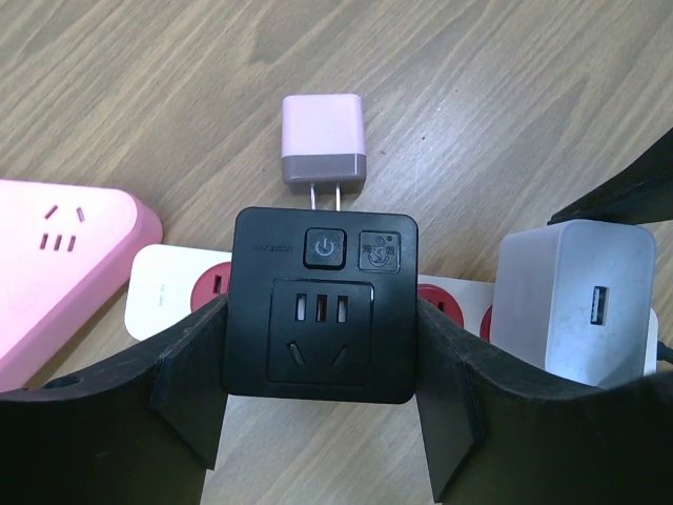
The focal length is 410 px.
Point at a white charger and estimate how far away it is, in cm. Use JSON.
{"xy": [573, 279], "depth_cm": 13.2}
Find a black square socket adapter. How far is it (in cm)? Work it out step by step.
Location: (321, 318)
Edges: (228, 300), (416, 310)
Span in the image = sqrt((416 - 228)^2 + (310 - 300)^2) = 188 px
Real span ≈ 5.7 cm
Depth = focal length * real span / span in the image = 410 * 5.7 / 188 = 12.4 cm
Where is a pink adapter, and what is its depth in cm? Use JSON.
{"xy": [70, 239], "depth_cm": 18.5}
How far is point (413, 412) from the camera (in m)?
0.215
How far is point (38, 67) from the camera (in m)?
0.225
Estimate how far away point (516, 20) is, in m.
0.231
